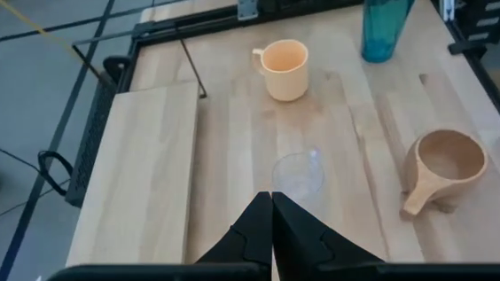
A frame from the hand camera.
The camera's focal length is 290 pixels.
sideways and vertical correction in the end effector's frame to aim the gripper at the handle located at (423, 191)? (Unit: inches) Right 8.7 in and down 4.5 in
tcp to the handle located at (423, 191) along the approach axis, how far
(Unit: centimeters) 23.9 cm
